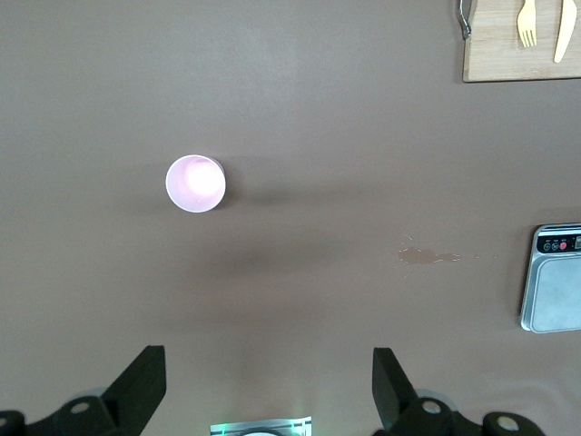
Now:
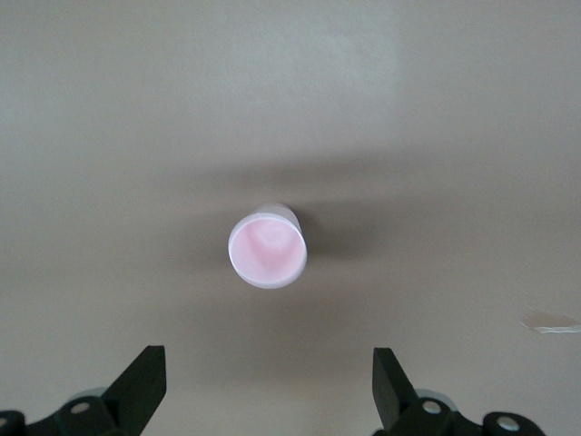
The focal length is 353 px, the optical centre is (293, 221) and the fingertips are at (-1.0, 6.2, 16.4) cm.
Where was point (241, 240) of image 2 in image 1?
[175, 173]
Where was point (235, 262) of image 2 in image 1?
[170, 191]
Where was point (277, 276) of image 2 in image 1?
[202, 202]
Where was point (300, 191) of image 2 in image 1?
[226, 147]
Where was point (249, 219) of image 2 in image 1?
[182, 158]
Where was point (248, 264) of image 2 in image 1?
[180, 194]
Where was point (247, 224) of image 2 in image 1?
[180, 160]
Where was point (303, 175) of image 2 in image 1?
[228, 134]
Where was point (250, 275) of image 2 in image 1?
[181, 201]
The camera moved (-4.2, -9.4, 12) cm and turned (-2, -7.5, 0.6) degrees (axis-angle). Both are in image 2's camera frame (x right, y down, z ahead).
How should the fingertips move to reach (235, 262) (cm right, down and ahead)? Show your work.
Match in image 1: (170, 191)
Lens distortion: small
Corrected for the turn = (170, 191) rotated by (2, 7.5, -0.6) degrees = (219, 181)
Shift in y = 181 - 262 = -81 px
Pixels from centre = 181 - 221 = -40 px
Depth = (focal length · move down - pixels from centre · move ahead) / shift = (353 · (-9.4) - (-40) · 12) / (-81) = (-3318.2 - (-480)) / (-81) = -2838.2 / (-81) = 35.0 cm
Right of the camera = (x - centre x) · depth / focal length = (235 - 293) · 35.0 / 353 = -5.8 cm
Down from the camera = (y - centre y) · depth / focal length = (262 - 221) · 35.0 / 353 = 4.1 cm
From the fingertips = (right, down, depth) - fingertips = (-5.8, 4.1, 35.0) - (-1.0, 6.2, 16.4) = (-4.8, -2.1, 18.6) cm
Would closing now pinch that exact spot? no
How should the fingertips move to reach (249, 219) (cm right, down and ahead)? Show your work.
Match in image 1: (182, 158)
Lens distortion: small
Corrected for the turn = (182, 158) rotated by (2, 7.5, -0.6) degrees = (230, 148)
Shift in y = 148 - 219 = -71 px
Pixels from centre = 148 - 221 = -73 px
Depth = (focal length · move down - pixels from centre · move ahead) / shift = (353 · (-9.4) - (-73) · 12) / (-71) = (-3318.2 - (-876)) / (-71) = -2442.2 / (-71) = 34.4 cm
Right of the camera = (x - centre x) · depth / focal length = (249 - 293) · 34.4 / 353 = -4.3 cm
Down from the camera = (y - centre y) · depth / focal length = (219 - 221) · 34.4 / 353 = -0.2 cm
From the fingertips = (right, down, depth) - fingertips = (-4.3, -0.2, 34.4) - (-1.0, 6.2, 16.4) = (-3.3, -6.4, 18.0) cm
Would closing now pinch that exact spot? no
